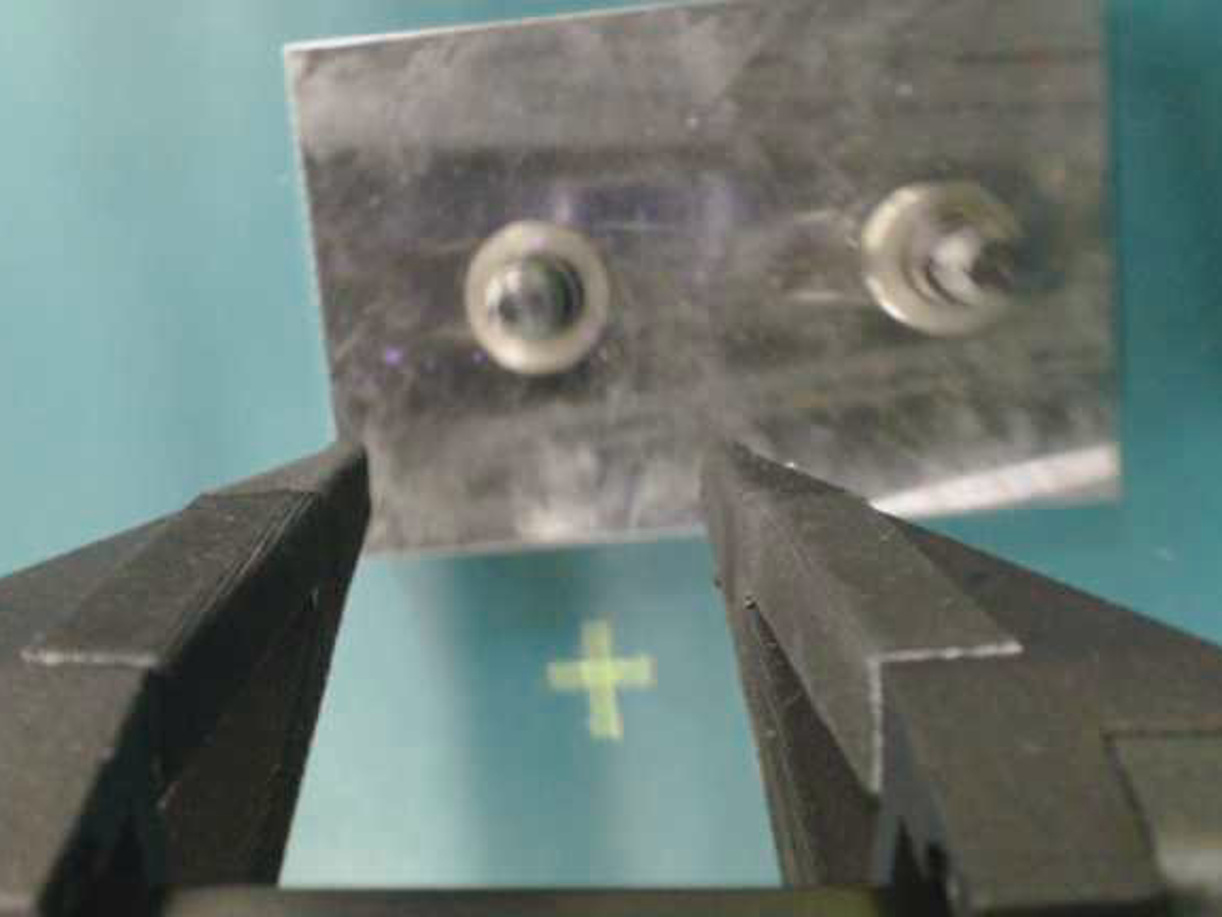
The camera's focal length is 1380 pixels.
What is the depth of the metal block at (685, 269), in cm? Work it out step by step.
Actual size ≈ 14.9 cm
Endpoints: (321, 306), (1115, 227)
Apparent size = √((1115 - 321)² + (306 - 227)²) = 798 px
Distance = focal length · actual size / apparent size = 1380 · 14.9 / 798 = 25.8 cm
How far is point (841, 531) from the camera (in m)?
0.116
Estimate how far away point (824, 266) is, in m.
0.258
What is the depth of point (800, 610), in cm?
11.1
